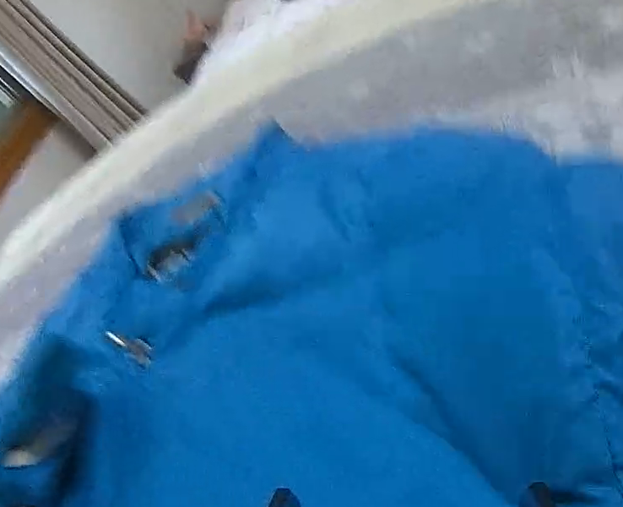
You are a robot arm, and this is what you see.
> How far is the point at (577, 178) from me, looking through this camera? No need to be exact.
14 cm.
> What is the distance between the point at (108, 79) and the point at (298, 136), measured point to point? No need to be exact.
207 cm.
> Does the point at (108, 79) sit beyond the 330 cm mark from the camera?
No.
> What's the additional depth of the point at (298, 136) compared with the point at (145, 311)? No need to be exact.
5 cm.
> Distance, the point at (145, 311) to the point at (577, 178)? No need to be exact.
25 cm.
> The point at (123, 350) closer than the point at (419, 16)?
Yes.
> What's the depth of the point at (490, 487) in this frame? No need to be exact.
12 cm.
